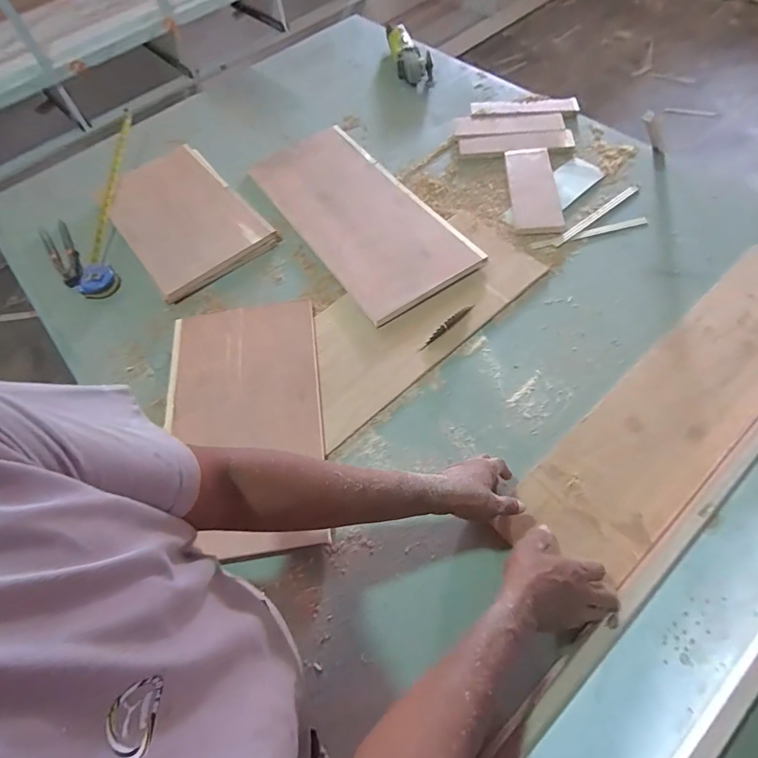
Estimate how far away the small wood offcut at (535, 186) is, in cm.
91.5
